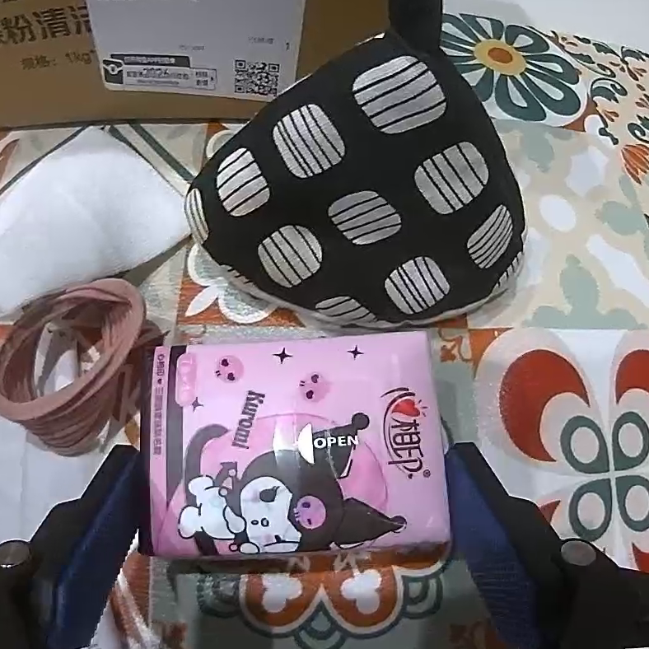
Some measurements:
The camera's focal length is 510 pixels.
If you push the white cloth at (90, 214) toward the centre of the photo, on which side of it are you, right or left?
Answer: Left.
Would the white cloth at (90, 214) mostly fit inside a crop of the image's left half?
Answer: Yes.
